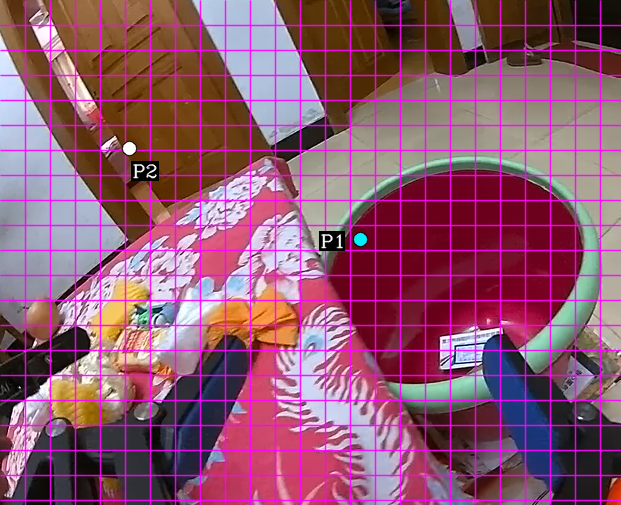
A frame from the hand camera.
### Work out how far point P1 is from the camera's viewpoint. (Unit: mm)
around 360 mm

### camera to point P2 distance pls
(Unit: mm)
around 2054 mm

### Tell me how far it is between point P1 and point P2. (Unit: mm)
around 2212 mm

